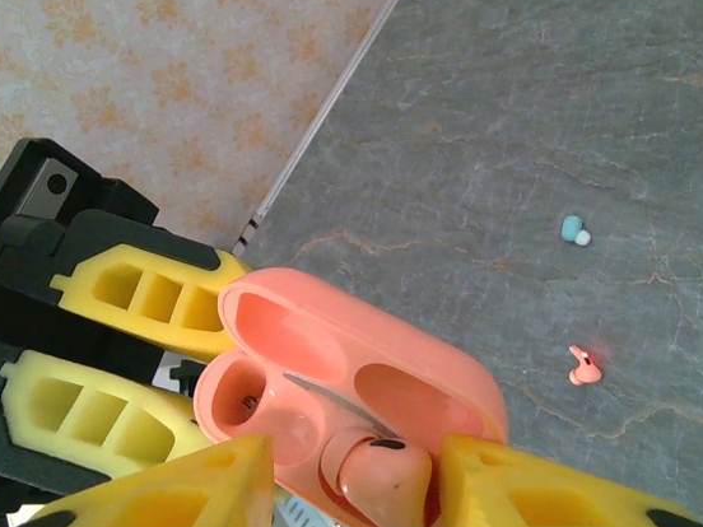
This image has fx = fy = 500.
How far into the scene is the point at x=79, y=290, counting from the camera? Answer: ~124 mm
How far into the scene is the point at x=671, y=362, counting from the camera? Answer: ~346 mm
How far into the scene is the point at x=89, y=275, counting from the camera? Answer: ~125 mm
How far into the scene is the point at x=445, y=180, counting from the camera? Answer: ~513 mm
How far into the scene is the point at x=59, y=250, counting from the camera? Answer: ~129 mm
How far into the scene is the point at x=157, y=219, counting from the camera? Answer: ~694 mm
